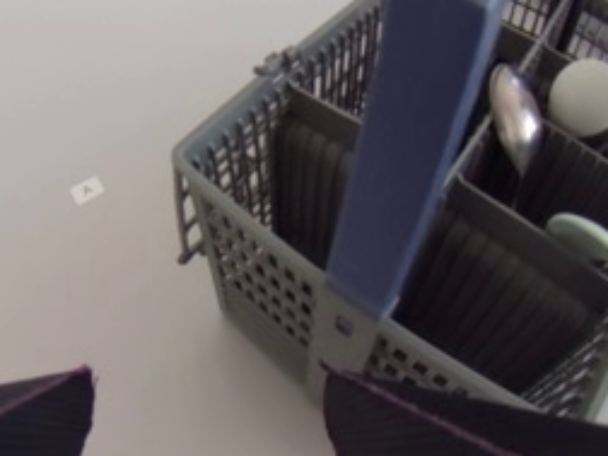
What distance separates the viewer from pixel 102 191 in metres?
0.307

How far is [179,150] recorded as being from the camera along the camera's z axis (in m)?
0.172

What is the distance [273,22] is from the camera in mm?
399

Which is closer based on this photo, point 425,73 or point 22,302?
point 425,73

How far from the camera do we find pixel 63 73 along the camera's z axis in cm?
36.7

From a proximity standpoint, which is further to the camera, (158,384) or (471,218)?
(158,384)

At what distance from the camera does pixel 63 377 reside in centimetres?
8.5

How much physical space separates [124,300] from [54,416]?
195 millimetres

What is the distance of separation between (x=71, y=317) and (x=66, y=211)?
0.070m

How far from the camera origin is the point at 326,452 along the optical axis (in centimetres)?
23.2

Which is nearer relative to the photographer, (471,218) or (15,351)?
(471,218)

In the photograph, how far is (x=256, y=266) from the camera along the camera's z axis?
0.186m

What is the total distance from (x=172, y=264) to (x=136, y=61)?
17.5 centimetres

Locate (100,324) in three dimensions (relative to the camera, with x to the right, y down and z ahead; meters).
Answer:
(-0.102, 0.049, 0.260)

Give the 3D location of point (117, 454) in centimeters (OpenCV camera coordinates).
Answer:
(-8.3, 10.5, 22.5)

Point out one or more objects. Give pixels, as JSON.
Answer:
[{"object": "basket", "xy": [290, 235]}]

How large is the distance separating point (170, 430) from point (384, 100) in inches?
7.64

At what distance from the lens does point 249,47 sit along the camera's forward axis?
382 mm
